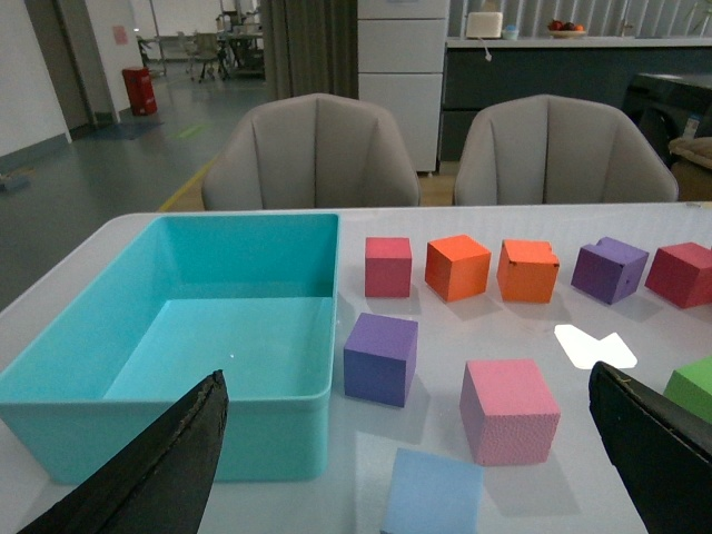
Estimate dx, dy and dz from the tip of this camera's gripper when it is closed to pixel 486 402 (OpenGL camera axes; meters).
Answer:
(0.093, -0.079, -0.243)

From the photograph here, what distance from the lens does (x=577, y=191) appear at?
102.5cm

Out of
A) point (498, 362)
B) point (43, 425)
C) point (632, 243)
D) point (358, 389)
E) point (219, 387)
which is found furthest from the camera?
point (632, 243)

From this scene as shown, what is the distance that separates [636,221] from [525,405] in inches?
24.23

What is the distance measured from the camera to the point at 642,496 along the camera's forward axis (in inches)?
3.33

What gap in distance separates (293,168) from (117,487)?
1.002 m

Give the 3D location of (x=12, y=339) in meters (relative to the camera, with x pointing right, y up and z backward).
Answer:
(-0.400, -0.077, -0.512)

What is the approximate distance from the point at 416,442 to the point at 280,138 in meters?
0.800

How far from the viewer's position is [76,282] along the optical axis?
24.43 inches

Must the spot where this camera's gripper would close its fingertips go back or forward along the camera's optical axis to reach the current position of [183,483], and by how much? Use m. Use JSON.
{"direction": "back", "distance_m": 0.023}

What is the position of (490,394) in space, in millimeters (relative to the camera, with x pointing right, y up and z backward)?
(106, -96, -351)

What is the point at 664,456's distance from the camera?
0.256ft

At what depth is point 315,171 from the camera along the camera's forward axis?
1036 millimetres

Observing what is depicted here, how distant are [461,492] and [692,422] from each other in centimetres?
23.1

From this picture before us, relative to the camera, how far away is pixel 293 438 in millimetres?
318

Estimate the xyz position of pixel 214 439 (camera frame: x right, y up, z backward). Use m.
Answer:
(-0.029, -0.035, -0.092)

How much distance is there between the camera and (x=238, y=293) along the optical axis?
1.930 ft

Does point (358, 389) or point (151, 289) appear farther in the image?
point (151, 289)

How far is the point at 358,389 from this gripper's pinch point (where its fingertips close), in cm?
33.3

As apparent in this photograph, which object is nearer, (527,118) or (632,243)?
(632,243)

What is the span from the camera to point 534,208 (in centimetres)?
84.0

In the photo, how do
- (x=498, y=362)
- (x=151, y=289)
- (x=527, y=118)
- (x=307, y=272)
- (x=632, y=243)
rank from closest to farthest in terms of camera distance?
1. (x=498, y=362)
2. (x=151, y=289)
3. (x=307, y=272)
4. (x=632, y=243)
5. (x=527, y=118)

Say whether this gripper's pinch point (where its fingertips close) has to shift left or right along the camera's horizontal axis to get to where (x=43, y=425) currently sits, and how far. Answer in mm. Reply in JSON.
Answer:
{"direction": "left", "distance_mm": 224}

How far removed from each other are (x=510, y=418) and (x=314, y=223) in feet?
1.088

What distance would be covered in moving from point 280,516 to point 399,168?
0.747m

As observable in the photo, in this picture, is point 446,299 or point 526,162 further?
point 526,162

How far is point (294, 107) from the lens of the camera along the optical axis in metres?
1.024
